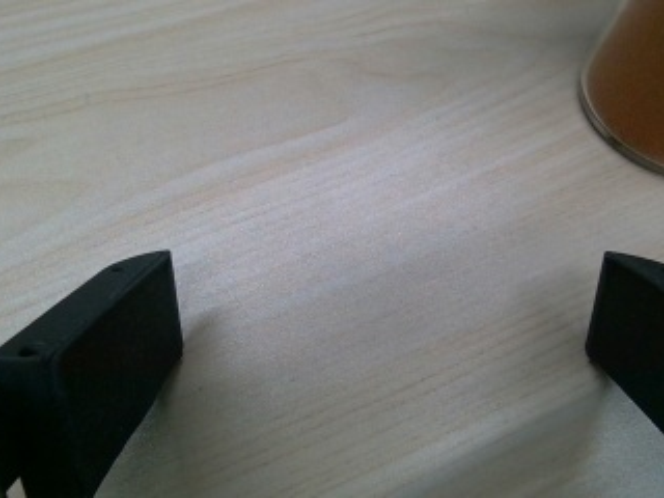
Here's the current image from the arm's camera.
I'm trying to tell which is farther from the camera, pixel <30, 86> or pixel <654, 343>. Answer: pixel <30, 86>
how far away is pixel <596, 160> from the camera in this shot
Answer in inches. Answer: roughly 5.3 inches
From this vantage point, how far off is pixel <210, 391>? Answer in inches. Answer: roughly 4.2 inches
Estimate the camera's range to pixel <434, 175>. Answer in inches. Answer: roughly 5.2 inches
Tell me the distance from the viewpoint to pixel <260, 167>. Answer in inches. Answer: roughly 5.3 inches
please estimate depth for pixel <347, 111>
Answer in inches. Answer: roughly 5.7 inches
